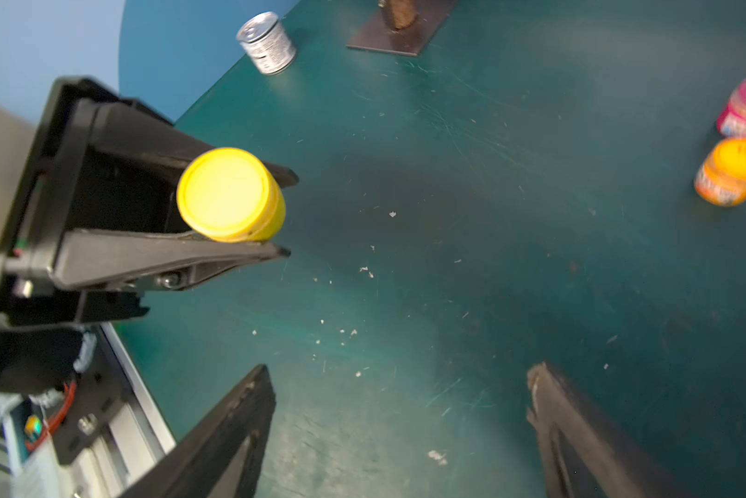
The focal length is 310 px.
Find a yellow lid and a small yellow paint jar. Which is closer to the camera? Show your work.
Yellow lid: pixel (745, 159), depth ≈ 22.7 cm
Small yellow paint jar: pixel (229, 199), depth ≈ 11.0 cm
Compare the depths: 11.0 < 22.7
Closer to the camera: small yellow paint jar
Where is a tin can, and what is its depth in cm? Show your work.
Pixel: (263, 39)
Edge pixels: (250, 56), (284, 31)
Span in pixels = √((284 - 250)² + (56 - 31)²) = 42 px
Actual span ≈ 7.1 cm
Depth = focal length · actual span / span in pixels = 310 · 7.1 / 42 = 52.4 cm
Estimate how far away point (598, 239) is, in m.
0.259
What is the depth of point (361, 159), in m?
0.386
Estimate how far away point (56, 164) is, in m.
0.118
